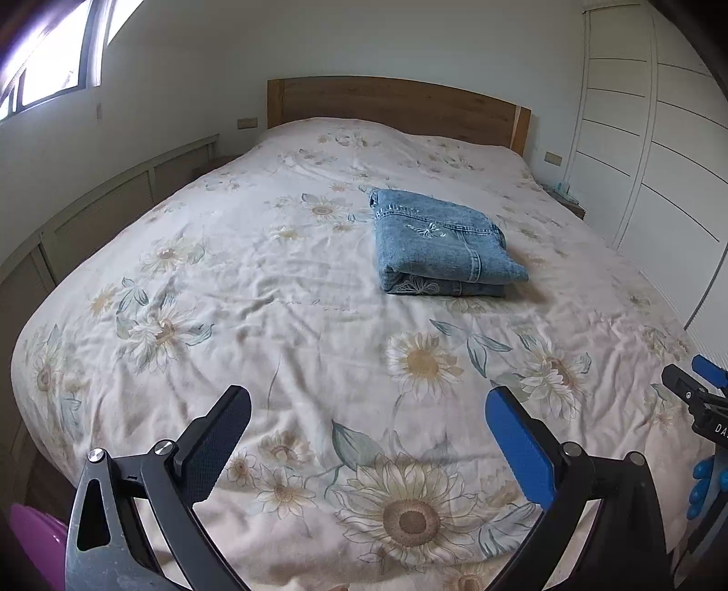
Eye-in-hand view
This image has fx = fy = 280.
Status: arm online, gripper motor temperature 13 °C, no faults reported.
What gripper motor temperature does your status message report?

13 °C

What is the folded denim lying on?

The folded denim is lying on the bed.

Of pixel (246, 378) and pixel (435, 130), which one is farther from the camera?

Pixel (435, 130)

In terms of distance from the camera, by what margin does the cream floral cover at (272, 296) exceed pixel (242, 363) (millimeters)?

96 mm

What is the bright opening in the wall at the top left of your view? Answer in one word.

Window

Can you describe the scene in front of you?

I see a bedroom with a large bed covered in pale fabric printed with sunflowers, and a folded blue denim item lying on it. There is a wooden headboard against the far wall, a window at the upper left and white panelled doors on the right. Gripper fingers are in the foreground, and part of another gripper shows at the right edge.

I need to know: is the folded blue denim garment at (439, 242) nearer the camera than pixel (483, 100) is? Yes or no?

Yes

